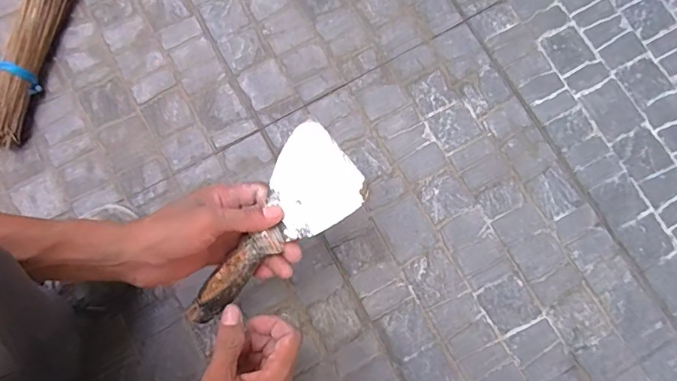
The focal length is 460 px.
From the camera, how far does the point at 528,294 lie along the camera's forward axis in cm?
52.7

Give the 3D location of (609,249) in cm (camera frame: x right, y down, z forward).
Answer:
(31.8, 6.9, 53.5)

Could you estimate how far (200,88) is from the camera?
1.906ft

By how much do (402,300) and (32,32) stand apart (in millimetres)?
544

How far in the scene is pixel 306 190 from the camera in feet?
1.26

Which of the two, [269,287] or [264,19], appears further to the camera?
[264,19]

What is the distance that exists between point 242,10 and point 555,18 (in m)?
0.41

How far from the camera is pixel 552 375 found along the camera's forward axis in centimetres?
51.0

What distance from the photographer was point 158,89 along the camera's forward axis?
22.74 inches

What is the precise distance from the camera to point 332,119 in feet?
1.86

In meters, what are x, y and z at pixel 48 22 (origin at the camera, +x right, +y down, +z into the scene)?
(-0.355, -0.206, 0.559)

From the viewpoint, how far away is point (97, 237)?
0.35 metres

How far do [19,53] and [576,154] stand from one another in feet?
2.23

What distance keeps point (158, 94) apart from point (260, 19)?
163mm

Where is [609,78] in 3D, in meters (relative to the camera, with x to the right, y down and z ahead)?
(0.340, -0.141, 0.573)

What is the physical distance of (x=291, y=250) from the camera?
393mm

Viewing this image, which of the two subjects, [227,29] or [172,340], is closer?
[172,340]

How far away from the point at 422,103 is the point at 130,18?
0.40 metres

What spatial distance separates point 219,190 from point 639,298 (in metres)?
0.48

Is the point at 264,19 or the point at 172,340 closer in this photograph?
the point at 172,340

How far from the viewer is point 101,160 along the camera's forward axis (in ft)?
1.82
